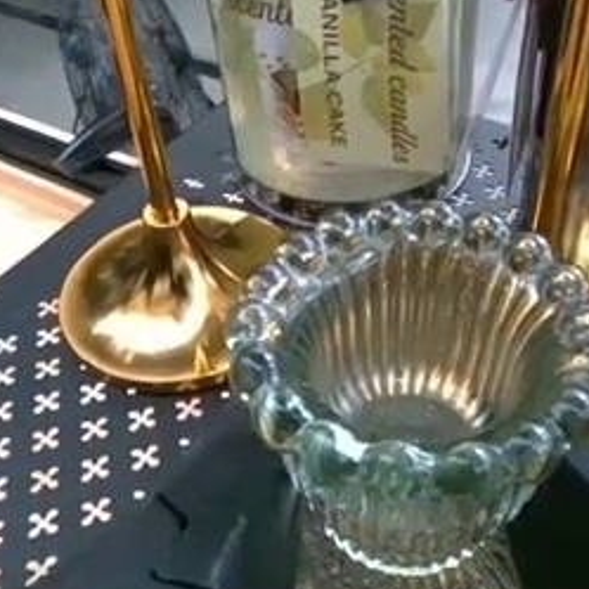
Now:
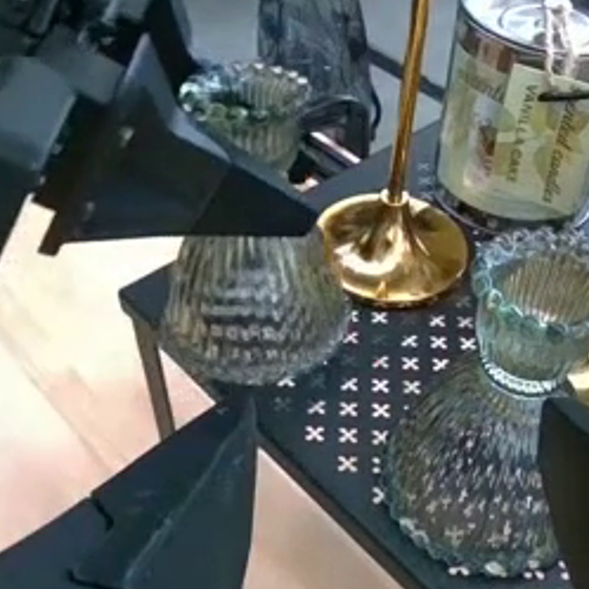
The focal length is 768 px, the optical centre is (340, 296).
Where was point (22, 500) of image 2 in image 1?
out of view
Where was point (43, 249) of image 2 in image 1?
out of view
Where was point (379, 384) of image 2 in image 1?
hidden
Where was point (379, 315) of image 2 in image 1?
[188, 405]
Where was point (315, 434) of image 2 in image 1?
out of view
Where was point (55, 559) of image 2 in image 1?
on the gripper
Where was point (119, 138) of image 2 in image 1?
out of view
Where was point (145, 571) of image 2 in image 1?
on the gripper
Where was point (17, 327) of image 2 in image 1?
out of view
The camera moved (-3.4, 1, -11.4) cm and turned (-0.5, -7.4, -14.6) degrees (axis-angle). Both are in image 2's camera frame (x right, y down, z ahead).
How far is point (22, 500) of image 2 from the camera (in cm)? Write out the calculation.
Same point in image 1: out of view, so can't triangulate
Depth by eye ≈ 39.2 cm
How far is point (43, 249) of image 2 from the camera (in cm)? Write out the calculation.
Same point in image 1: out of view, so can't triangulate
Depth by eye ≈ 19.9 cm
